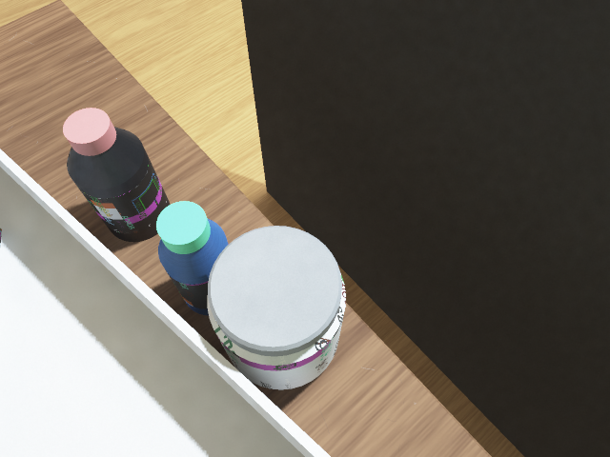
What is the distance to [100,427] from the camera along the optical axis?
33.8 centimetres

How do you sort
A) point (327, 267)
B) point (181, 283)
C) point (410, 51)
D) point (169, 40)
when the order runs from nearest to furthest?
1. point (327, 267)
2. point (181, 283)
3. point (410, 51)
4. point (169, 40)

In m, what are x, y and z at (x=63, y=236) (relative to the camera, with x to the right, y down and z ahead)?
(-0.200, 0.007, 0.409)

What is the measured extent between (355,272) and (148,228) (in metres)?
0.714

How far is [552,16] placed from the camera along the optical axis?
1.246 feet

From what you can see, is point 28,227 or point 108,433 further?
point 28,227

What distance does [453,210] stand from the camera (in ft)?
2.094

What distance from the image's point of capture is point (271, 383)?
328 mm

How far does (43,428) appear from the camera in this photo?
33.8cm

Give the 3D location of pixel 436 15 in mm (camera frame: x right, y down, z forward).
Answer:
(125, -202, 469)

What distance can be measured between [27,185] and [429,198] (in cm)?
48.2

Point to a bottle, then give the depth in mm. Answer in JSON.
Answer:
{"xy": [190, 250], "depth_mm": 298}

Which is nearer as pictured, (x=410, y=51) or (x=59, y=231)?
(x=59, y=231)

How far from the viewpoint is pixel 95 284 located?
388mm

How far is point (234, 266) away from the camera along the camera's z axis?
11.43 inches

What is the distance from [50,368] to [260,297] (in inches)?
7.34

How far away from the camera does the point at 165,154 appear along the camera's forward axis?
452mm

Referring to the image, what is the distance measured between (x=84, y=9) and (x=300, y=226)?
1029 millimetres
